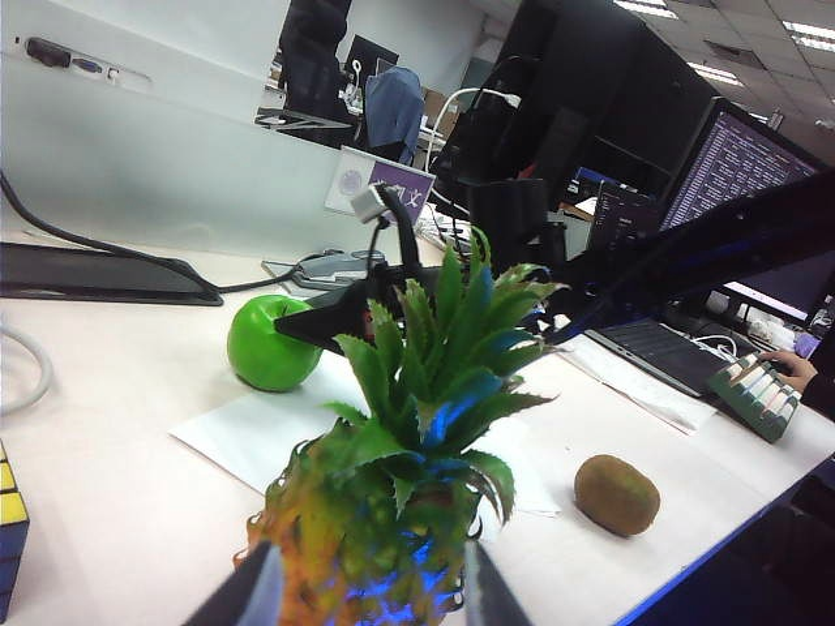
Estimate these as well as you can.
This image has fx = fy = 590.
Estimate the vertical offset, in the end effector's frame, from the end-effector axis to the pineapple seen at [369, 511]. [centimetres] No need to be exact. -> Down by 10 centimetres.
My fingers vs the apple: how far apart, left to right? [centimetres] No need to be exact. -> Left by 12 centimetres.
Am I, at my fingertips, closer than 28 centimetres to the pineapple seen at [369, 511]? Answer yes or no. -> Yes.
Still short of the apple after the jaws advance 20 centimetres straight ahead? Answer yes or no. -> Yes.
